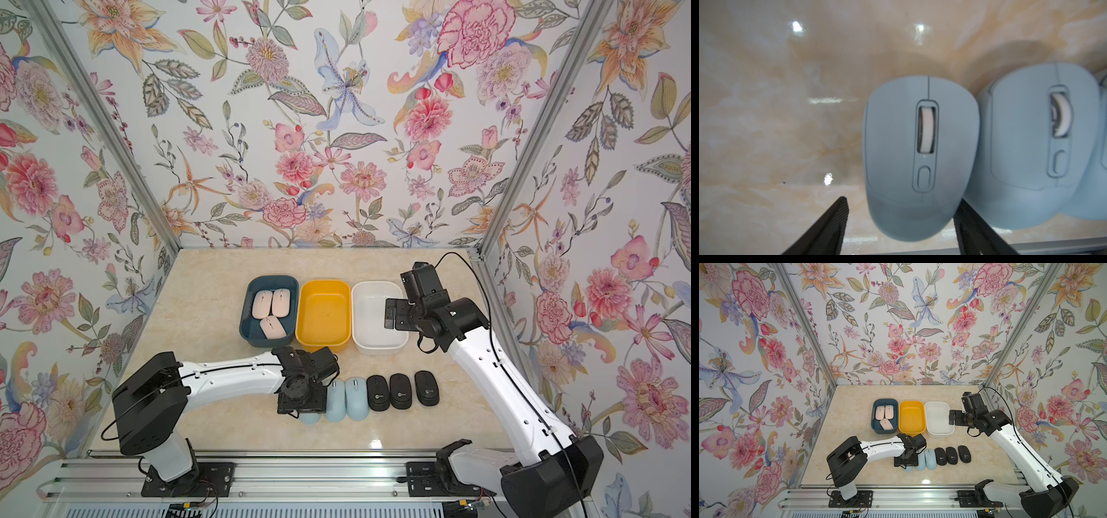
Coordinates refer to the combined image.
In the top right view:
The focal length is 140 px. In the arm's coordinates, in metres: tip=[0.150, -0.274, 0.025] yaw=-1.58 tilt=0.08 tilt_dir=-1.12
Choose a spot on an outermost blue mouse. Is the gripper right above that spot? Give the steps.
Outermost blue mouse: at (919, 154)
Where the gripper would land: (901, 205)
Gap right in the image ≈ 0.008 m
Gap up in the image ≈ 0.047 m
Image right, in the arm's axes = (cos(yaw), sin(yaw)) = (cos(-1.58), sin(-1.58)) = (-0.009, -1.000)
Image up, in the arm's axes = (-sin(yaw), cos(yaw)) = (1.000, -0.009)
Move = gap right × image right + gap up × image up = 0.008 × (-0.009, -1.000) + 0.047 × (1.000, -0.009) = (0.047, -0.008) m
Target = tip + move = (0.150, -0.274) + (0.047, -0.008) = (0.197, -0.282) m
Length of the move = √(0.047² + (-0.008)²) = 0.048 m
Lined up (within 0.02 m)? 0.048 ≥ 0.02, so no
